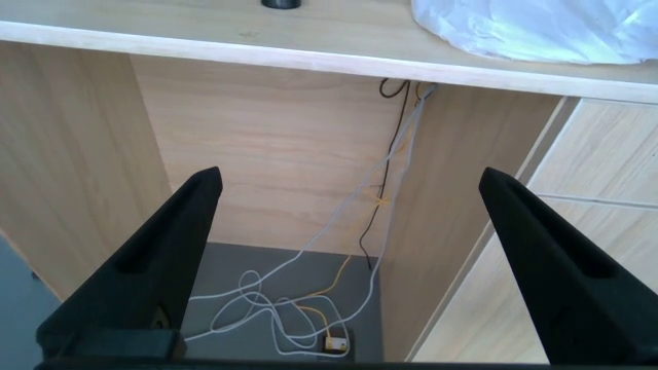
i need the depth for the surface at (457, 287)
The camera depth at the surface at (457, 287) is 23.1 inches.
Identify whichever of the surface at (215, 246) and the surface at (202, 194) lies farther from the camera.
Given the surface at (215, 246) and the surface at (202, 194), the farther one from the lens is the surface at (215, 246).
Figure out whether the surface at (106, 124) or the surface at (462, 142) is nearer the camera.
Comparing how far the surface at (462, 142) and the surface at (106, 124) are from the camera, the nearer is the surface at (462, 142).
